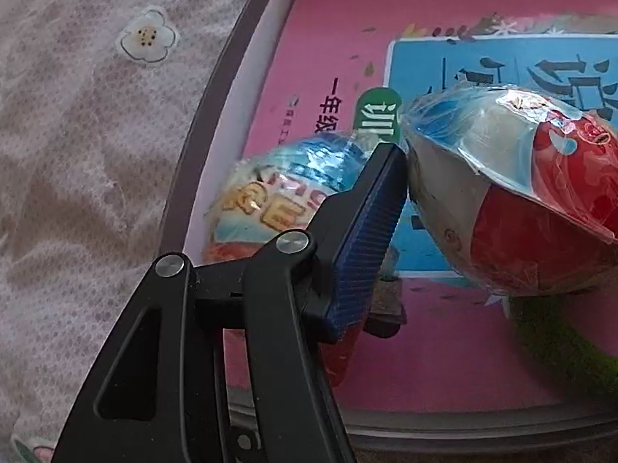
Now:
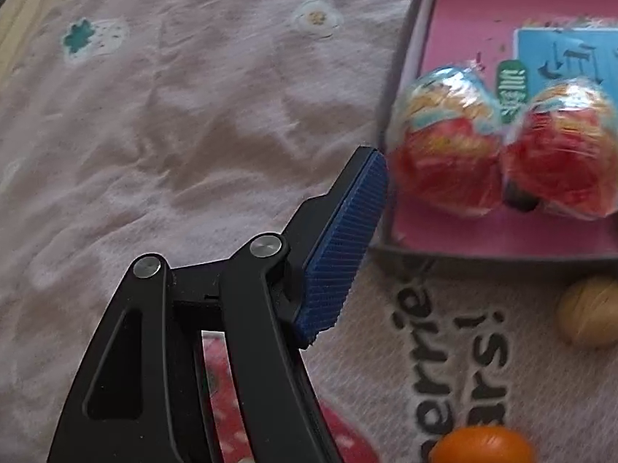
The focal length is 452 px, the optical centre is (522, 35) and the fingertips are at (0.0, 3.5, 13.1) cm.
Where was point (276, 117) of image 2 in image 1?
[94, 173]
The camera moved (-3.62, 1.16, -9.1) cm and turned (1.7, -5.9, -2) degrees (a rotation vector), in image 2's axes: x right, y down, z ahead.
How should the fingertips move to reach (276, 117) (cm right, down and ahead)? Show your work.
Match in image 1: (94, 173)
Lens distortion: too large to triangulate
Depth ≈ 23.3 cm
Right of the camera ≈ -14.4 cm
Down from the camera ≈ 4.7 cm
From the fingertips = (right, down, depth) − fingertips = (-14.4, 4.7, 23.3) − (0.0, 3.5, 13.1) = (-14.4, 1.2, 10.2) cm
If I closed now, would that point be between the fingertips? no
